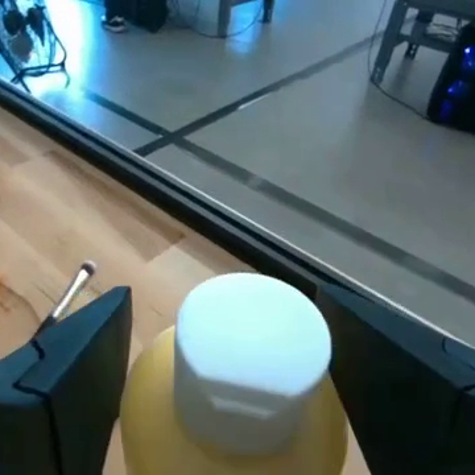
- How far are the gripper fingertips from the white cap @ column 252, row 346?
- 3.9 cm
